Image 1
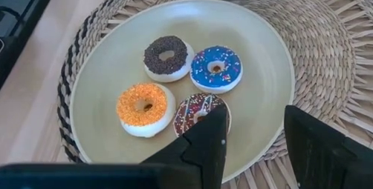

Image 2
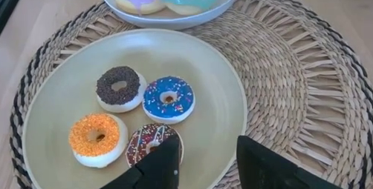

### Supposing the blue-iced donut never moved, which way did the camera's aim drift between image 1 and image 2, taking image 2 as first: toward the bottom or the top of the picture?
The bottom

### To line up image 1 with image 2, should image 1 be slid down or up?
Down

